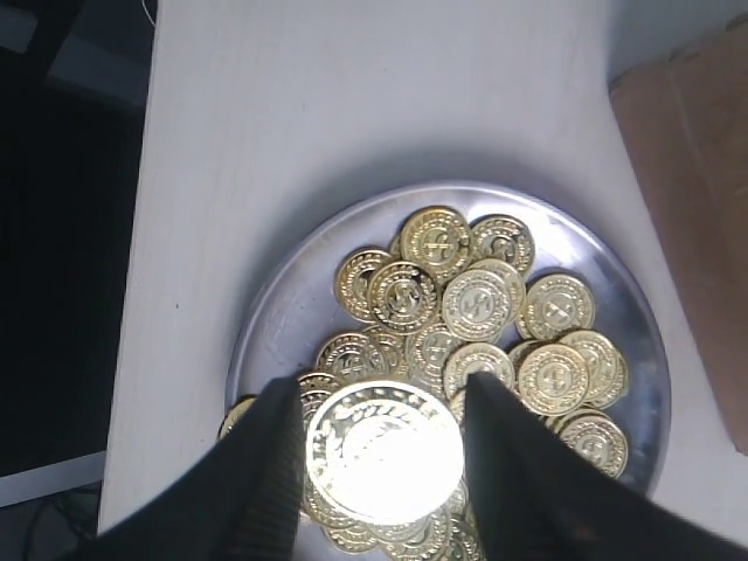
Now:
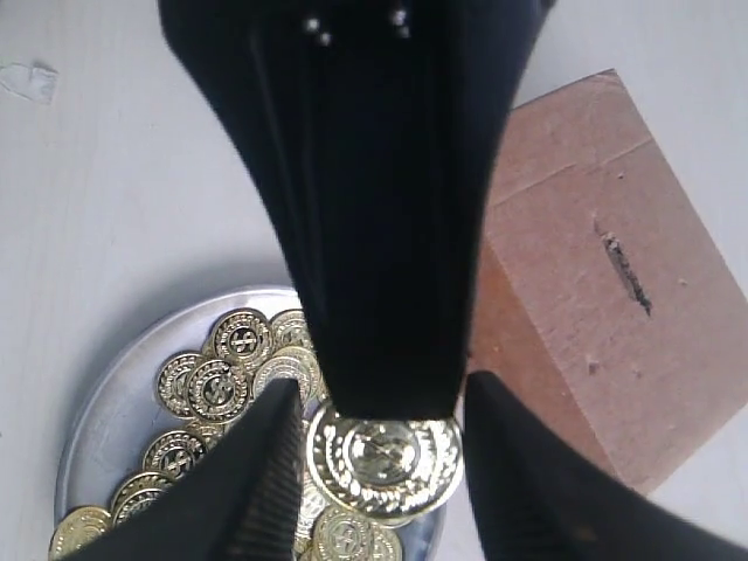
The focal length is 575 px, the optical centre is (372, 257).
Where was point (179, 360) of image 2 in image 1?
[364, 256]
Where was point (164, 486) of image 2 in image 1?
[335, 391]
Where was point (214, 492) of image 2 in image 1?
on the gripper
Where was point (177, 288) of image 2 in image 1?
[368, 172]
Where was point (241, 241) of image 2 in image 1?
[447, 123]
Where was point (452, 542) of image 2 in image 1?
hidden
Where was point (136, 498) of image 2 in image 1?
[307, 398]
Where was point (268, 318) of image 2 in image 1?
[469, 221]
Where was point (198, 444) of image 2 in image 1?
[375, 352]
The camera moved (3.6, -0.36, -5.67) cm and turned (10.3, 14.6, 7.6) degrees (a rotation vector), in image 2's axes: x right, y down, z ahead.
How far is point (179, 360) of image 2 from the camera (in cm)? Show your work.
In image 1: (364, 256)
Lens distortion: small
Without the rotation = (364, 256) rotated by (-10.3, -14.6, -7.6) degrees = (219, 374)
Shift in x = 219 − 179 = 40 px
Pixels from centre = 219 − 372 = -153 px
Depth = (focal length × move right − pixels from centre × move ahead) / shift = (575 × 3.6 − (-153) × (-5.67)) / 40 = (2070 − 867.51) / 40 = 1202.49 / 40 = 30.1 cm
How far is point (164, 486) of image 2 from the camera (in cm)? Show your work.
In image 1: (335, 391)
Lens distortion: small
Without the rotation = (335, 391) rotated by (-10.3, -14.6, -7.6) degrees = (203, 531)
Shift in y = 531 − 486 = 45 px
Pixels from centre = 531 − 257 = 274 px
Depth = (focal length × move down − pixels from centre × move ahead) / shift = (575 × (-0.36) − 274 × (-5.67)) / 45 = (-207 − (-1553.58)) / 45 = 1346.58 / 45 = 29.9 cm
